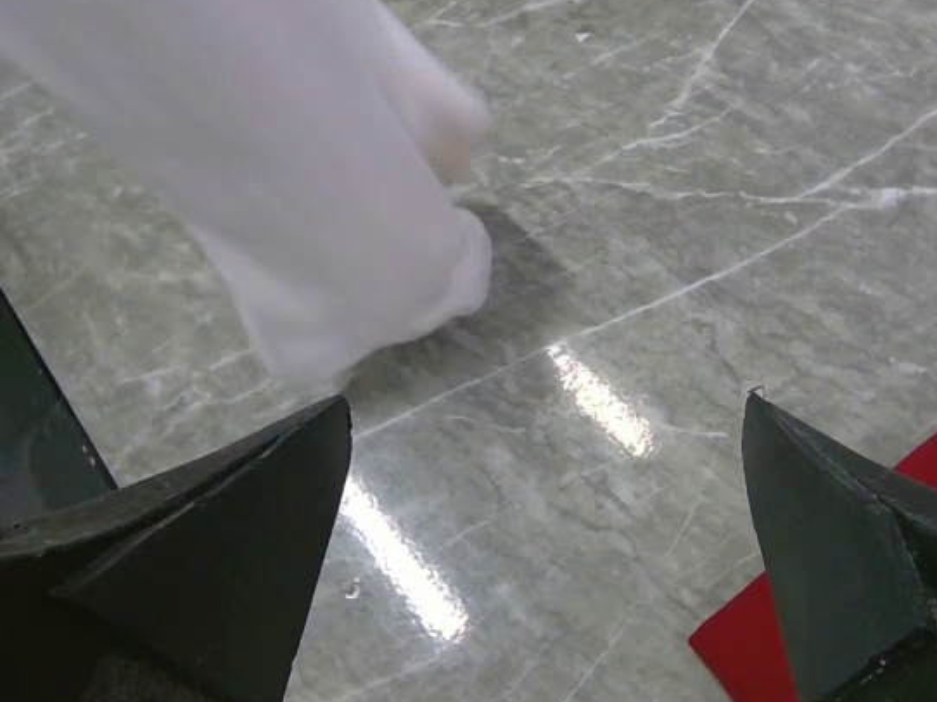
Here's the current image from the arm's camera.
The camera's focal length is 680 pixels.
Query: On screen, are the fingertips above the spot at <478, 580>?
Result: Yes.
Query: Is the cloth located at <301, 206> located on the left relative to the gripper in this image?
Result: Yes.
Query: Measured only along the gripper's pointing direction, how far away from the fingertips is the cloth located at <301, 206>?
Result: 5.1 in along the approach axis.
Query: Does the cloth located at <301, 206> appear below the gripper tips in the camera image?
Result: No.
